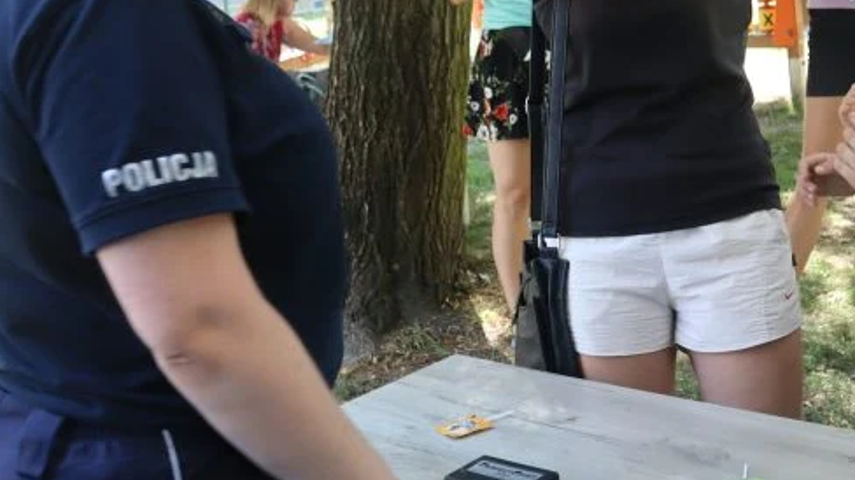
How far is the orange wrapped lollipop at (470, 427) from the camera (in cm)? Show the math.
Opposite edges: (438, 434), (514, 411)
Actual size ≈ 12.5 cm
Size in pixels = √((514 − 438)² + (434 − 411)²) = 79 px
Focal length ≈ 1400 px
Distance from the camera = focal length × actual size / size in pixels = 1400 × 12.5 / 79 = 221.5 cm
